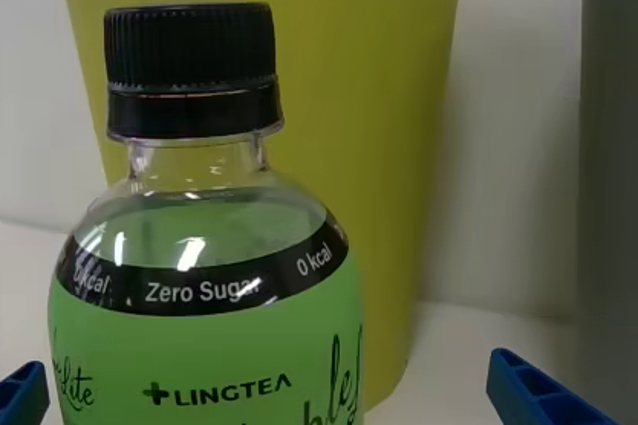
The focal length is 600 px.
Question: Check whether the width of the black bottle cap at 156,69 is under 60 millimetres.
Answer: yes

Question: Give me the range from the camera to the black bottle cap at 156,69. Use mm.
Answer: 96 millimetres

